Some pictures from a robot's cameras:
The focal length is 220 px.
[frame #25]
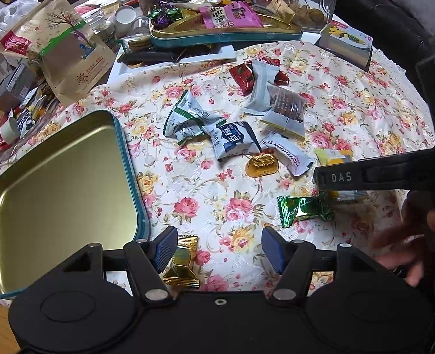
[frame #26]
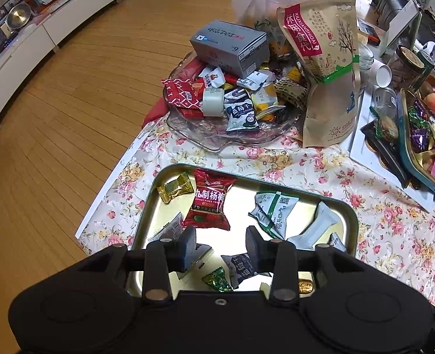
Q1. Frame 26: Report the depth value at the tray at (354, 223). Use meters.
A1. 0.280 m.

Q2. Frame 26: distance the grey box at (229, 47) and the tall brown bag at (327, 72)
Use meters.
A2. 0.163 m.

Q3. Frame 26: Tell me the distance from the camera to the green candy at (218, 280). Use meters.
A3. 0.277 m.

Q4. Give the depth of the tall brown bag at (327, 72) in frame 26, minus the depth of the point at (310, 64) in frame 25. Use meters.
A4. -0.091 m.

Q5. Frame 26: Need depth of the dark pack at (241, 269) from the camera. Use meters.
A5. 0.270 m.

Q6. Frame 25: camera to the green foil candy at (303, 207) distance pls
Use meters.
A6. 0.218 m.

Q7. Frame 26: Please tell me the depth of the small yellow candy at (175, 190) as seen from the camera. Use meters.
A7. 0.322 m.

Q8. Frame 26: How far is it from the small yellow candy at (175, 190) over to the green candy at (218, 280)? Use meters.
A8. 0.145 m.

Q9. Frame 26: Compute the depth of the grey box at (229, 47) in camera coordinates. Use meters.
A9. 0.313 m.

